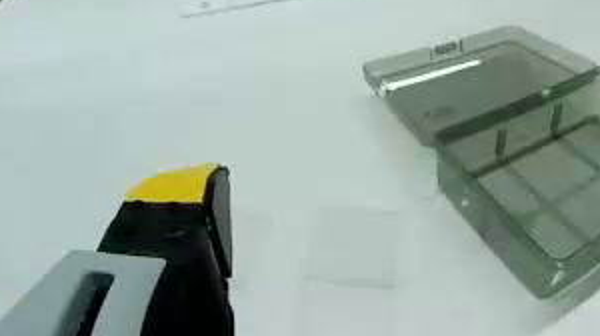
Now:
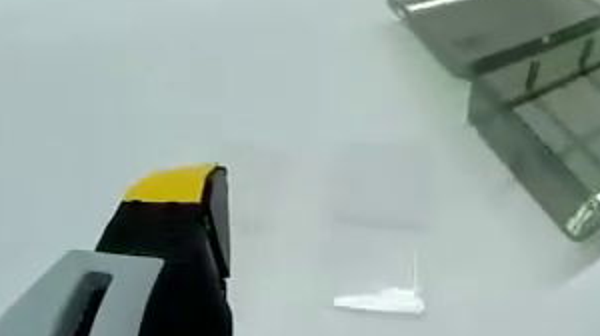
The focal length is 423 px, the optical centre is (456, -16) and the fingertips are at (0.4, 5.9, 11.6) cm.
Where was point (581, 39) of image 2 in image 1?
[550, 103]
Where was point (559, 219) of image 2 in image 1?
[525, 279]
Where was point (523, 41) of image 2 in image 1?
[491, 109]
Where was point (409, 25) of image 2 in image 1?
[383, 98]
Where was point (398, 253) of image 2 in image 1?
[372, 310]
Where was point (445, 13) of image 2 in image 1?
[418, 86]
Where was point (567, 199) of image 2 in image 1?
[531, 261]
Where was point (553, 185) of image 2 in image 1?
[517, 248]
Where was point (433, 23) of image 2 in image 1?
[406, 95]
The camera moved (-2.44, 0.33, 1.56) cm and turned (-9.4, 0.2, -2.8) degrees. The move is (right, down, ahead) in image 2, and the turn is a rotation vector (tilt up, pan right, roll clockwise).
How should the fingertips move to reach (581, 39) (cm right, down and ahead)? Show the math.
Match in image 1: (550, 103)
Lens distortion: small
Corrected for the turn = (550, 103) rotated by (9.4, -0.2, 2.8) degrees = (541, 35)
Parallax in x = 541 - 581 = -40 px
Pixels from centre = 541 - 456 = 85 px
Depth = (focal length * move right - pixels from centre * move ahead) / parallax = (423 * (-2.44) - 85 * 1.56) / (-40) = (-1032.12 - 132.6) / (-40) = -1164.72 / (-40) = 29.1 cm
Right of the camera: about 8.8 cm
Down from the camera: about 3.9 cm
Offset = (right, down, depth) - fingertips = (8.8, 3.9, 29.1) - (0.4, 5.9, 11.6) = (8.4, -2.0, 17.5) cm
Between the fingers? no
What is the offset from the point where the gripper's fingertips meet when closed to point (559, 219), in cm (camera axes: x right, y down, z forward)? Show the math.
Match in image 1: (525, 279)
Lens distortion: too large to triangulate
Depth by eye: about 19.3 cm
Right of the camera: about 5.4 cm
Down from the camera: about 12.3 cm
Offset = (right, down, depth) - fingertips = (5.4, 12.3, 19.3) - (0.4, 5.9, 11.6) = (5.0, 6.4, 7.7) cm
Between the fingers? no
